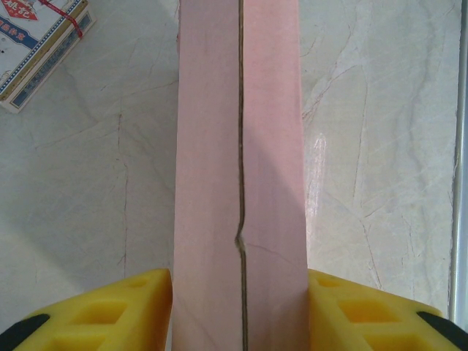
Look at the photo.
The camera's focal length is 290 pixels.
[INFO] the card pack located at (33, 44) up/down from approach axis (gripper frame) (inches): up 2.7
[INFO] fingertips to the box located at (238, 146) (inches): right 0.0; up 1.9; back 0.1
[INFO] required lateral move for the card pack located at (33, 44): left
